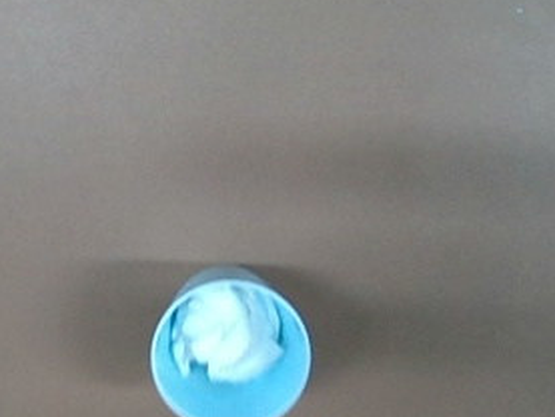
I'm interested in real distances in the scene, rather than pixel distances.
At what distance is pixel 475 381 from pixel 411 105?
0.546 feet

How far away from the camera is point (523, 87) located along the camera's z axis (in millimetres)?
451

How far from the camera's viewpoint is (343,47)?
43.8cm

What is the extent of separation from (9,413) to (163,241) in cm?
14.4

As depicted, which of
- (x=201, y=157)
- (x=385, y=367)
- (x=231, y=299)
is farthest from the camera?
(x=385, y=367)

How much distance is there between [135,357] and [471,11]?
0.267m

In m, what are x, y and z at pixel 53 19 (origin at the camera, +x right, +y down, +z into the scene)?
(-0.122, -0.103, 0.418)

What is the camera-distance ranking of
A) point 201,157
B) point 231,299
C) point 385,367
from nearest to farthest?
point 231,299, point 201,157, point 385,367

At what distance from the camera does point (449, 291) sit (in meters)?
0.465

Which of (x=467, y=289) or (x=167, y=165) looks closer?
(x=167, y=165)

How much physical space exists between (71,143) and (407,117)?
0.611ft

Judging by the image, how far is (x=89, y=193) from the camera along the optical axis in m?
0.434

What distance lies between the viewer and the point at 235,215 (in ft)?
1.460

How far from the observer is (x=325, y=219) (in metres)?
0.451

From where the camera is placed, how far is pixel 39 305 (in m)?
0.440

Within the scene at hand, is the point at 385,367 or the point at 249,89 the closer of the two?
the point at 249,89

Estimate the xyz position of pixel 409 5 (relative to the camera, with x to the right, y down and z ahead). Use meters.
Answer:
(0.068, -0.107, 0.438)

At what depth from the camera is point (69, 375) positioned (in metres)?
0.448

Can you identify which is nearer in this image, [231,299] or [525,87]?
[231,299]

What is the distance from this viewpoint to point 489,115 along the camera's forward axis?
451mm

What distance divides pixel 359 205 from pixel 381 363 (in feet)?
0.313

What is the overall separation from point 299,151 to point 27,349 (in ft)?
0.646

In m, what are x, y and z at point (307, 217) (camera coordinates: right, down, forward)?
(0.016, 0.006, 0.450)
